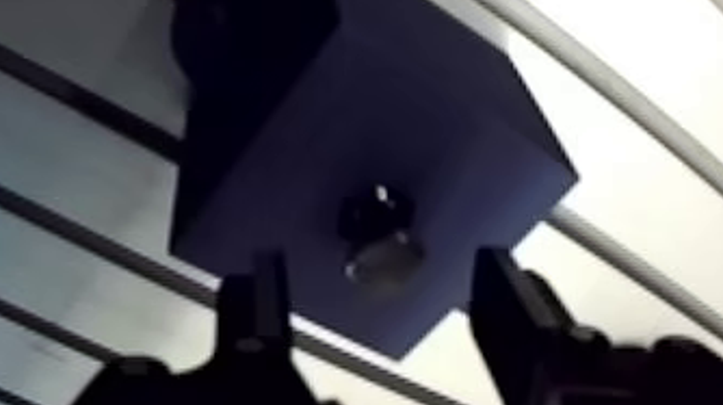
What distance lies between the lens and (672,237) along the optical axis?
0.313m

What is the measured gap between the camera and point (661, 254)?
317 millimetres

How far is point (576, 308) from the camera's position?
0.330 metres

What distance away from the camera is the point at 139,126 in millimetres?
266

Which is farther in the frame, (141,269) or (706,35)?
(141,269)

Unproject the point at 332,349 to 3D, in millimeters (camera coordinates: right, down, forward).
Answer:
(-11, 59, 333)

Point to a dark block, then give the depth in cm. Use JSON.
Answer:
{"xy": [362, 128], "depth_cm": 18.9}

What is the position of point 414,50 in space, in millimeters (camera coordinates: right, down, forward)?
(13, -35, 191)

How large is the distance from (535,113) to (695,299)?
17.4 cm

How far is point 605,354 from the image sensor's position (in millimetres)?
138

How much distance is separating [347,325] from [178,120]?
8.9cm

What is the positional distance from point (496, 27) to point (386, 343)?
0.338 feet

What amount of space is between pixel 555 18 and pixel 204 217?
0.427 ft

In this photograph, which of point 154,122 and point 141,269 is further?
point 141,269

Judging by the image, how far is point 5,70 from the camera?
24.4 cm

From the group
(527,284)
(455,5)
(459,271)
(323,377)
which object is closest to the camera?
(527,284)

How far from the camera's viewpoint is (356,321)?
22.3cm

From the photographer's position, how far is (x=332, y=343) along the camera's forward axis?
33.2 centimetres
